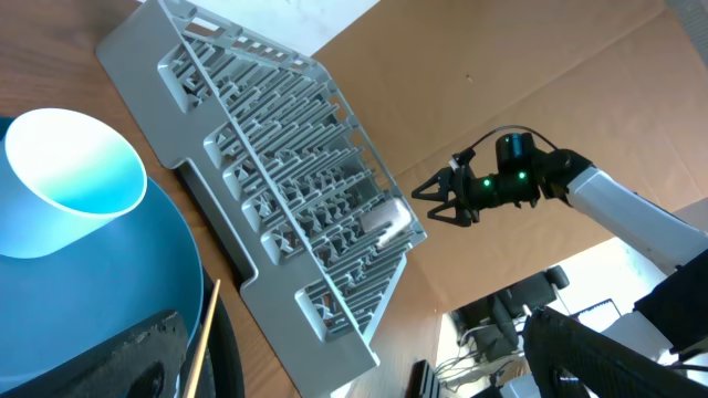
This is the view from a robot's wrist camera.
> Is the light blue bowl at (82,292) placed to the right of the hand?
no
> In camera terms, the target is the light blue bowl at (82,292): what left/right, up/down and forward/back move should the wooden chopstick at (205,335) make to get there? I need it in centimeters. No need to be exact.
7 cm left, 5 cm up and 5 cm back
